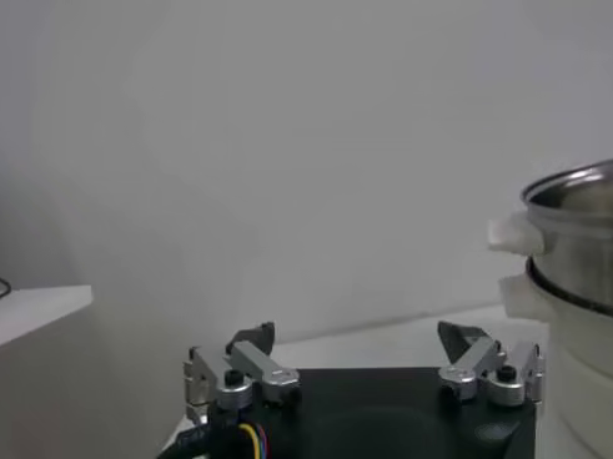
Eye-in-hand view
the spot at (99, 242) distance from lens	0.712 meters
the spot at (11, 420) camera distance	0.818 meters
the spot at (294, 87) distance from lens	0.613 meters
depth of the spot at (452, 144)	0.600 meters
the spot at (388, 82) distance from viewpoint	0.593 meters
